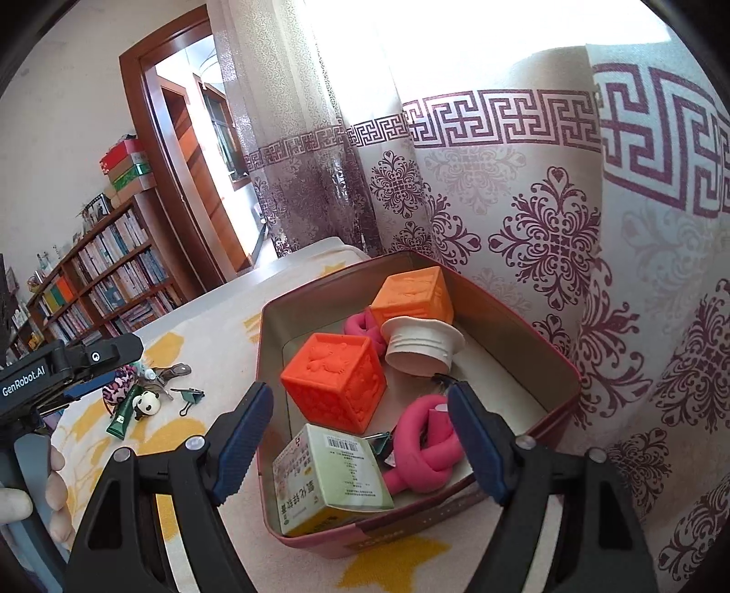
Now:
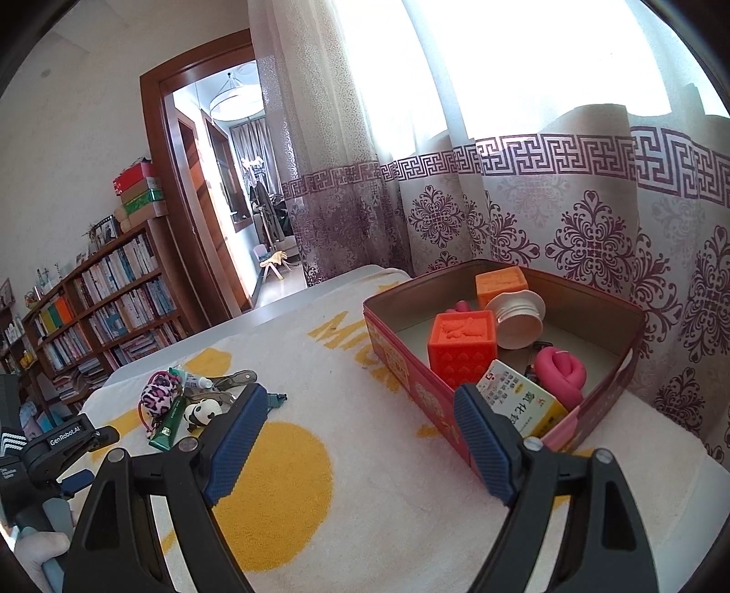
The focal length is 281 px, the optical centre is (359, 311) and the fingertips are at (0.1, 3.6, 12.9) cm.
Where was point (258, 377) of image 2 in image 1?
[193, 370]
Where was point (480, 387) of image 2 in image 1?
[287, 449]
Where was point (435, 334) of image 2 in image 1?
[296, 361]
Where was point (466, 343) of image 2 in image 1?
[314, 384]
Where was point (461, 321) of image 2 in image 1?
[332, 347]
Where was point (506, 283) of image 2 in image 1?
[411, 294]
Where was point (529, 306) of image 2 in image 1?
[422, 340]
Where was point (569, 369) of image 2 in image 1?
[442, 436]
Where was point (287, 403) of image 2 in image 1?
[204, 400]
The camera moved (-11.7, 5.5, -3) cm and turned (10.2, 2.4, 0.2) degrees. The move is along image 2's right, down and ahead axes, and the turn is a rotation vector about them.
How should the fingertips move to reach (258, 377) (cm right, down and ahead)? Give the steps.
Match in image 1: (193, 370)
Lens distortion: too large to triangulate
Depth by eye ≈ 34.0 cm
Right of the camera ≈ -13.0 cm
Down from the camera ≈ 8.6 cm
From the fingertips = (right, down, depth) - fingertips = (-13.0, 8.6, 34.0) - (0.1, 3.6, 12.9) = (-13.1, 5.0, 21.1) cm
Between the fingers? no
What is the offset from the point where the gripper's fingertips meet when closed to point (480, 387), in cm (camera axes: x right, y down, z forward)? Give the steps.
Match in image 1: (287, 449)
Lens distortion: too large to triangulate
Depth by eye ≈ 15.3 cm
Right of the camera ≈ 7.3 cm
Down from the camera ≈ 4.5 cm
From the fingertips = (right, down, depth) - fingertips = (7.3, 4.5, 15.3) - (0.1, 3.6, 12.9) = (7.2, 0.9, 2.4) cm
Between the fingers? no
